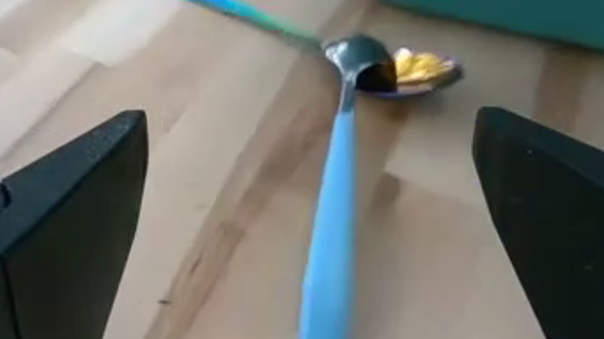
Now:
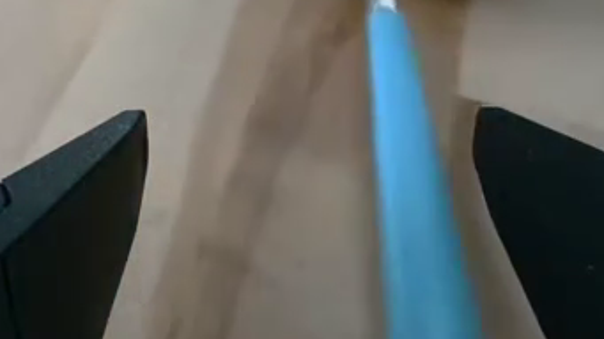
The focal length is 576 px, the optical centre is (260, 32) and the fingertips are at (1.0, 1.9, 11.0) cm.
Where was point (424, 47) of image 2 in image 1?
[364, 137]
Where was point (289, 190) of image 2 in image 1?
[276, 204]
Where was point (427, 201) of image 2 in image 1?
[341, 212]
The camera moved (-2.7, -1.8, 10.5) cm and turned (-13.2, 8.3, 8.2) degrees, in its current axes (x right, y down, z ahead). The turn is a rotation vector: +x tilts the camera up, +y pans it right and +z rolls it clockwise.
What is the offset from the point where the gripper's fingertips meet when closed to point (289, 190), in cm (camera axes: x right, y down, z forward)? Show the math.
Match in image 1: (276, 204)
Lens distortion: small
With the camera's turn undone = (276, 204) rotated by (13.2, -8.3, -8.2) degrees = (207, 69)
Disparity in y = 69 - 190 = -121 px
Pixels from centre = 69 - 32 = 37 px
Depth = (focal length * move down - pixels from centre * move ahead) / disparity = (576 * (-1.8) - 37 * 10.5) / (-121) = (-1036.8 - 388.5) / (-121) = -1425.3 / (-121) = 11.8 cm
Right of the camera = (x - centre x) * depth / focal length = (289 - 260) * 11.8 / 576 = 0.6 cm
Down from the camera = (y - centre y) * depth / focal length = (190 - 32) * 11.8 / 576 = 3.2 cm
From the fingertips = (right, down, depth) - fingertips = (0.6, 3.2, 11.8) - (1.0, 1.9, 11.0) = (-0.4, 1.3, 0.8) cm
Between the fingers? maybe
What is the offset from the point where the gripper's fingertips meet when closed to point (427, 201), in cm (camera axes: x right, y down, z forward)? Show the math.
Match in image 1: (341, 212)
Lens distortion: small
With the camera's turn undone = (341, 212) rotated by (13.2, -8.3, -8.2) degrees = (270, 66)
Disparity in x = 270 - 427 = -157 px
Pixels from centre = 270 - 260 = 10 px
Depth = (focal length * move right - pixels from centre * move ahead) / disparity = (576 * (-2.7) - 10 * 10.5) / (-157) = (-1555.2 - 105) / (-157) = -1660.2 / (-157) = 10.6 cm
Right of the camera = (x - centre x) * depth / focal length = (427 - 260) * 10.6 / 576 = 3.1 cm
Down from the camera = (y - centre y) * depth / focal length = (201 - 32) * 10.6 / 576 = 3.1 cm
From the fingertips = (right, down, depth) - fingertips = (3.1, 3.1, 10.6) - (1.0, 1.9, 11.0) = (2.1, 1.2, -0.4) cm
Between the fingers? maybe
